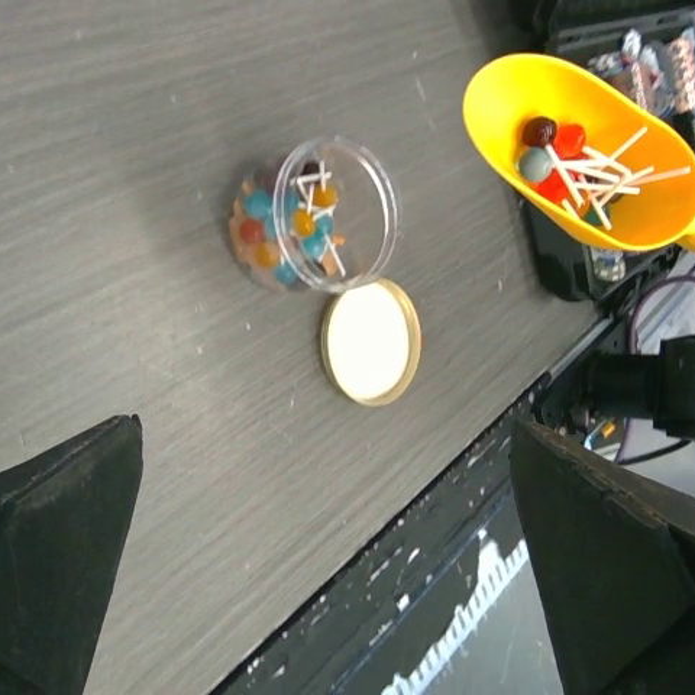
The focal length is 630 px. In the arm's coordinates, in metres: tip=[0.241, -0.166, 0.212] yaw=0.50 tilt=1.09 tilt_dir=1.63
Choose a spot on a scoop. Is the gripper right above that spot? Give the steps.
Scoop: pixel (527, 86)
Where the gripper would land: (67, 407)
Offset right in the picture ≈ 0.127 m
Offset up in the picture ≈ 0.135 m
Picture right, in the arm's axes = (cos(yaw), sin(yaw)) = (cos(0.50), sin(0.50)) = (0.878, 0.479)
Picture up, in the arm's axes = (-sin(yaw), cos(yaw)) = (-0.479, 0.878)
Move = offset right * picture right + offset up * picture up = 0.127 * (0.878, 0.479) + 0.135 * (-0.479, 0.878) = (0.047, 0.179) m
New position = tip + move = (0.241, -0.166) + (0.047, 0.179) = (0.288, 0.013) m
Distance to move = sqrt(0.047^2 + 0.179^2) = 0.185 m
Lined up (within 0.02 m)? 0.185 >= 0.02, so no
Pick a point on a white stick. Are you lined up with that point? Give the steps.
White stick: pixel (558, 162)
Where the gripper would land: (67, 407)
Offset right in the picture ≈ 0.147 m
Offset up in the picture ≈ 0.107 m
Picture right, in the arm's axes = (cos(yaw), sin(yaw)) = (cos(0.50), sin(0.50)) = (0.878, 0.479)
Picture up, in the arm's axes = (-sin(yaw), cos(yaw)) = (-0.479, 0.878)
Move = offset right * picture right + offset up * picture up = 0.147 * (0.878, 0.479) + 0.107 * (-0.479, 0.878) = (0.078, 0.164) m
New position = tip + move = (0.241, -0.166) + (0.078, 0.164) = (0.319, -0.002) m
Distance to move = sqrt(0.078^2 + 0.164^2) = 0.182 m
Lined up (within 0.02 m)? 0.182 >= 0.02, so no
